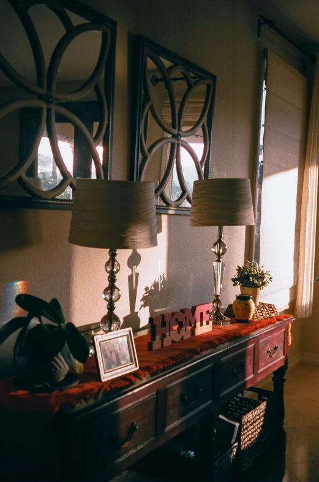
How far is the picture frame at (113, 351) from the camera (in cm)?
160.2
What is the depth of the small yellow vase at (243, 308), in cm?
247.3
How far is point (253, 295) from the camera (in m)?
2.709
